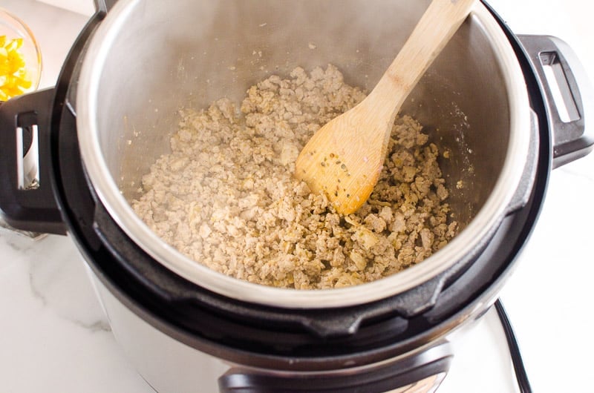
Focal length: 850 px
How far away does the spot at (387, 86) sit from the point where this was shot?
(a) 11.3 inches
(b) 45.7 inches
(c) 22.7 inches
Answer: (c)
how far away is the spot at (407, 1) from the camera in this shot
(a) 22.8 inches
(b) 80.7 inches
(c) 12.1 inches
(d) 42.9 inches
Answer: (a)
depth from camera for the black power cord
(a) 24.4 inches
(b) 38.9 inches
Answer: (a)
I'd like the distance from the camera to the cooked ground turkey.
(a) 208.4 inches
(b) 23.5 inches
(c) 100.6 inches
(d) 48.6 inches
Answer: (b)
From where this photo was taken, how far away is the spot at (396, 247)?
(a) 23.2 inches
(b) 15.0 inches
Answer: (a)
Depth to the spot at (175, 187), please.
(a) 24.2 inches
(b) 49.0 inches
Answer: (a)
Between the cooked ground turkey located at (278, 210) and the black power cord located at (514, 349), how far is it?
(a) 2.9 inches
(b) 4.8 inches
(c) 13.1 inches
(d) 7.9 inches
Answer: (d)
